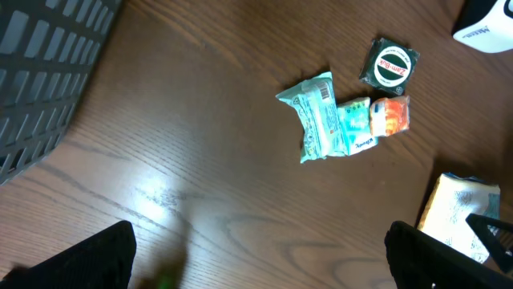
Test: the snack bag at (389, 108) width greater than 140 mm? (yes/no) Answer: No
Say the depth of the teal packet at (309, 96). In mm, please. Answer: Somewhere near 345 mm.
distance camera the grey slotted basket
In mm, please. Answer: Its depth is about 200 mm.
